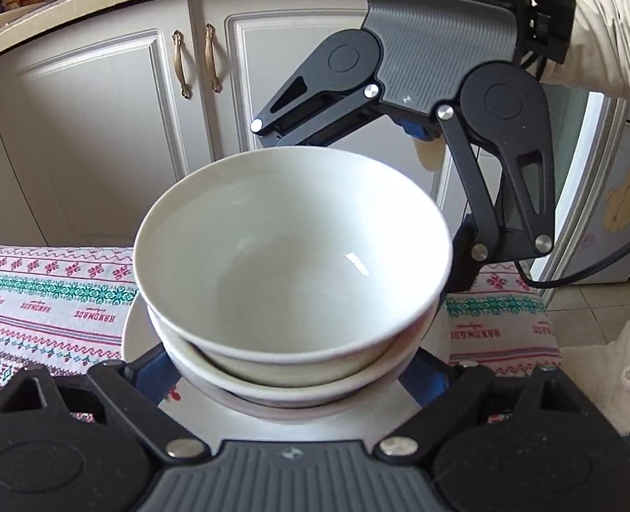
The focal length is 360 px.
Relative to the camera, the patterned tablecloth located at [28, 308] sits at a depth of 24.9 cm.
Relative to the camera, the spot at pixel [85, 326] sits at a depth of 24.0 cm.
Relative to the camera, the spot at pixel [502, 29] sits at a depth of 12.7 cm.
Relative to the camera, the white plate located at [135, 337] sits at a depth of 18.6 cm.
Relative to the camera, the spot at pixel [42, 162] sits at a depth of 75.9 cm.
